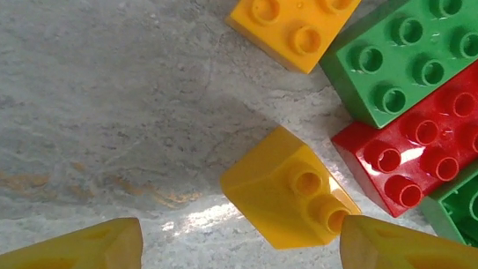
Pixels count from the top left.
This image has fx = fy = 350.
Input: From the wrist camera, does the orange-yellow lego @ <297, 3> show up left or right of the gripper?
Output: Right, judging by the image.
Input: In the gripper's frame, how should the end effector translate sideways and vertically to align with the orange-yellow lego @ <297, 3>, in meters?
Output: Go 0.018m to the right and 0.054m up.
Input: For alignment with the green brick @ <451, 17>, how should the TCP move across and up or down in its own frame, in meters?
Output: It's 0.068m to the right and 0.050m up.
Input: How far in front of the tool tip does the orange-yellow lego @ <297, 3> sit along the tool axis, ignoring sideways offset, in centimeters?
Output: About 4.1cm along the axis.
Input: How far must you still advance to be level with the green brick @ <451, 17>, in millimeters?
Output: Approx. 44mm.
